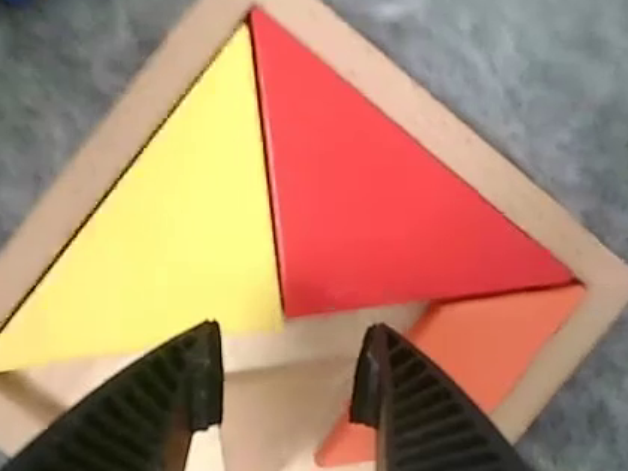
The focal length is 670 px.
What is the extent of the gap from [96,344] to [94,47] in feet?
0.212

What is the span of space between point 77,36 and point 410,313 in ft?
0.317

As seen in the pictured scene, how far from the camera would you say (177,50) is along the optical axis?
14.1 centimetres

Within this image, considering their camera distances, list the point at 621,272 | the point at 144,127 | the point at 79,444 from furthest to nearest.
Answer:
the point at 621,272, the point at 144,127, the point at 79,444

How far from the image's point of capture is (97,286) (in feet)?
0.469

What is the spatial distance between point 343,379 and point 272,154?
5.4 centimetres

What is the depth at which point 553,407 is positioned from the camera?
17.0cm

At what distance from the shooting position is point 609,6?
162 millimetres

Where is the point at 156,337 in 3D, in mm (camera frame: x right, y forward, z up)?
(-35, 146, -22)

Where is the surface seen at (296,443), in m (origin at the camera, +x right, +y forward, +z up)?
(-0.004, 0.159, -0.049)

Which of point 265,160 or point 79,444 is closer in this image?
point 79,444

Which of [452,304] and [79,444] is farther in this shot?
[452,304]

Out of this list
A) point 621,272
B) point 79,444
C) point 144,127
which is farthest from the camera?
point 621,272

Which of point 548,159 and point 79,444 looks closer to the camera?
point 79,444

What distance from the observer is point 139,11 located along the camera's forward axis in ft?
0.479

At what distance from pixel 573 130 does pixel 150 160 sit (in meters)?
0.099

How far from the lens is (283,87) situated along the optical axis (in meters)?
0.145

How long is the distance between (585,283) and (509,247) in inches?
0.82

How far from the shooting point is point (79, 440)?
92mm

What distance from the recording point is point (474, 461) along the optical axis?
0.309ft

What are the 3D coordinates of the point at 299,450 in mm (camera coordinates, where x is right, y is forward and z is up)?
(-3, 160, -51)

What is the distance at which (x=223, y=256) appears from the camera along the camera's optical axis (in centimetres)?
14.6

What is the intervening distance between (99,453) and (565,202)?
0.122m
